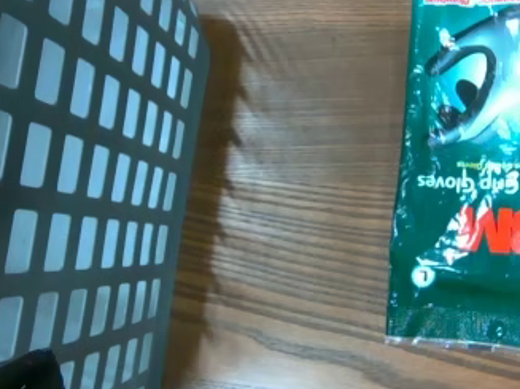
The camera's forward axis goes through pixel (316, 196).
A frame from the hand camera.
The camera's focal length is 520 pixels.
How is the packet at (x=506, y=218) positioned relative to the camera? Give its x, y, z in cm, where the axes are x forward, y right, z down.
(33.1, 12.3, 1.4)
